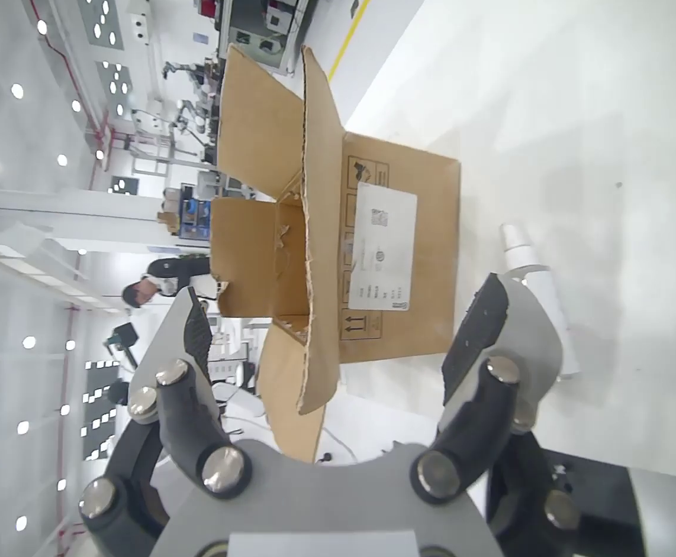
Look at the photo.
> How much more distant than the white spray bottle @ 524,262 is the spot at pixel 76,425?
approximately 663.7 cm
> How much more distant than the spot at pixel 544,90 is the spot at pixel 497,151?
approximately 4.7 cm
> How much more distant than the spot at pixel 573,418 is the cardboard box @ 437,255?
approximately 10.5 cm
